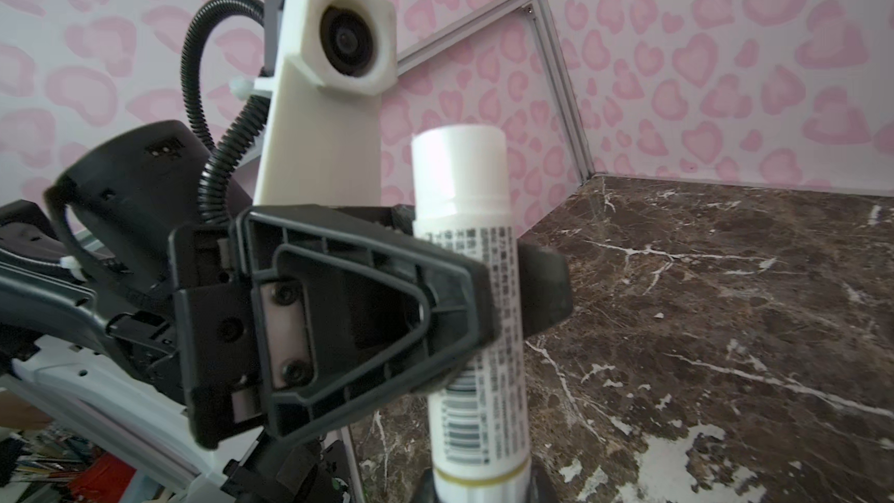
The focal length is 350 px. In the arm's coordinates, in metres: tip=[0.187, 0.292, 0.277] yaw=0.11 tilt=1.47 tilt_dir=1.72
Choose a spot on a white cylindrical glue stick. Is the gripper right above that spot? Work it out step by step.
White cylindrical glue stick: at (457, 179)
Spot straight below the gripper: (475, 458)
Error right in the picture ≈ 0.026 m (as if seen from straight overhead; perspective puts the point's pixel left of the landing spot)
Error up in the picture ≈ 0.022 m
Picture right, in the arm's axes = (cos(yaw), sin(yaw)) = (cos(0.11), sin(0.11)) = (0.994, 0.110)
Picture up, in the arm's axes = (-sin(yaw), cos(yaw)) = (-0.110, 0.994)
Move = error right × picture right + error up × picture up = 0.026 × (0.994, 0.110) + 0.022 × (-0.110, 0.994) = (0.023, 0.025) m
New position = tip + move = (0.187, 0.292) + (0.023, 0.025) = (0.210, 0.317) m
Length of the move = √(0.023² + 0.025²) = 0.034 m
Lined up (within 0.02 m)? 0.034 ≥ 0.02, so no
